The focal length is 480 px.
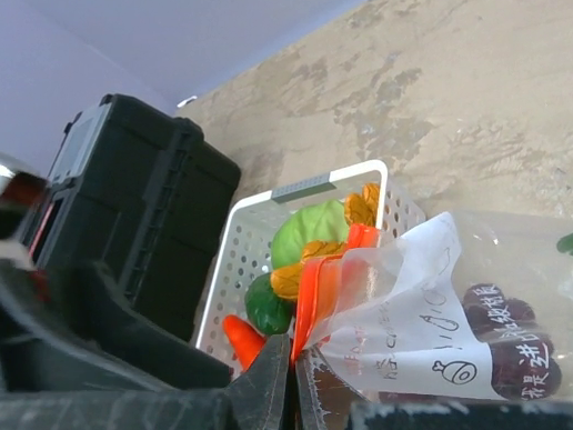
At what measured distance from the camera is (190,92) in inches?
39.98

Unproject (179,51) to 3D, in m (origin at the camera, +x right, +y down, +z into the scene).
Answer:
(-0.199, -0.304, 0.909)

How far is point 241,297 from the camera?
20.14 inches

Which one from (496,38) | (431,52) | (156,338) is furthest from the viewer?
(431,52)

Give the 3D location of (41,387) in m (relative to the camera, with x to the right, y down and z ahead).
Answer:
(-0.109, 0.077, 0.214)

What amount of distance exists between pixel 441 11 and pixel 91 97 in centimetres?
66.8

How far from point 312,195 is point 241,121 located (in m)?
0.38

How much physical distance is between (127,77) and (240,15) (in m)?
0.32

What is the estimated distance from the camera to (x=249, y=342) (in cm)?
43.6

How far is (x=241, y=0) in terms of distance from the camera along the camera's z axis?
77.0 cm

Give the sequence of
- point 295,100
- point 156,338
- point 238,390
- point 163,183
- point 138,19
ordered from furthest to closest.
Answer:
point 138,19
point 295,100
point 163,183
point 156,338
point 238,390

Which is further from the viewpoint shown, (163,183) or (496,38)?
(163,183)

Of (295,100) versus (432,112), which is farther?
(295,100)

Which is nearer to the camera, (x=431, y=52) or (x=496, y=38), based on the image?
(x=496, y=38)

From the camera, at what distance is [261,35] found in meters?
0.83

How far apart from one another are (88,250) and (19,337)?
373 millimetres

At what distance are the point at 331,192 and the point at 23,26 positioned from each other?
2.379ft

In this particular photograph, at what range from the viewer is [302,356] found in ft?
0.38

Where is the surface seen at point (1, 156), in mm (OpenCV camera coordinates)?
(-150, -31, 257)

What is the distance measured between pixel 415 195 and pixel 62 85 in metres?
0.72

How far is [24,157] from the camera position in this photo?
2.745 ft

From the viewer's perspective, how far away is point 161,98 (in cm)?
104.7

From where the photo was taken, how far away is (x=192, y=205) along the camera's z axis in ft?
2.15
